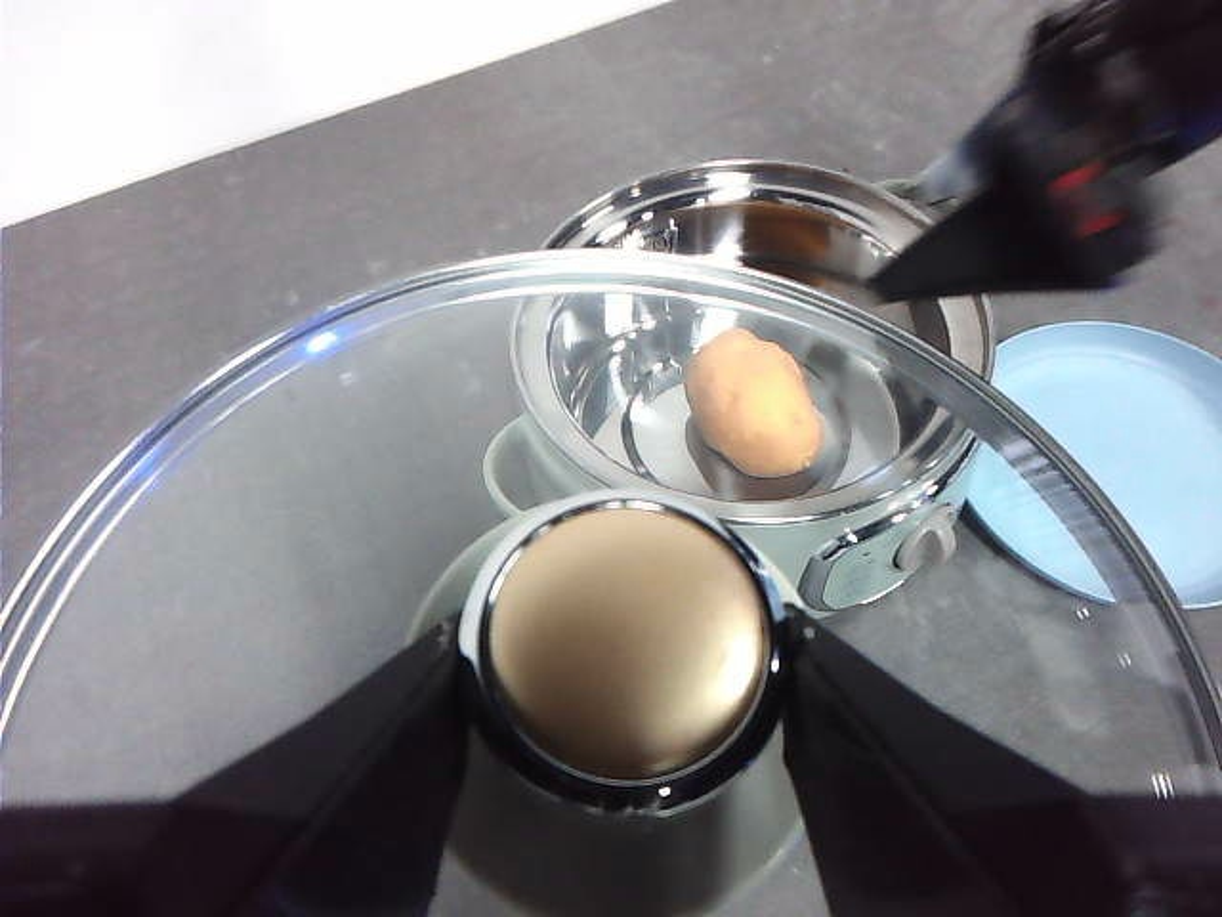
the potato est. width: 6.0cm.
distance from camera to the potato: 45.2cm.
